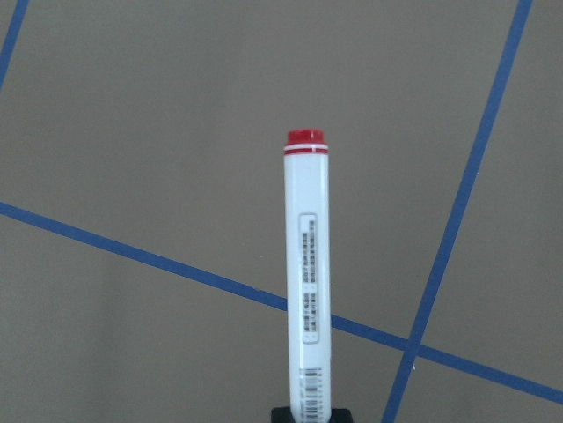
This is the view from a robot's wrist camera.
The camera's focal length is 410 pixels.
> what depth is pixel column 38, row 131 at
13.8 inches
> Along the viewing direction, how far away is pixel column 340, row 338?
13.1 inches
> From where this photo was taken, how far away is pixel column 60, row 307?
13.7 inches
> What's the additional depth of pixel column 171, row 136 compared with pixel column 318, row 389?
8.5 inches
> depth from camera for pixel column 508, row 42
12.8 inches
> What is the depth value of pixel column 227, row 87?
13.4 inches
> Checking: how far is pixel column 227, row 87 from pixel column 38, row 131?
6.6 inches
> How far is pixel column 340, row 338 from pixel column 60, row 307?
9.4 inches
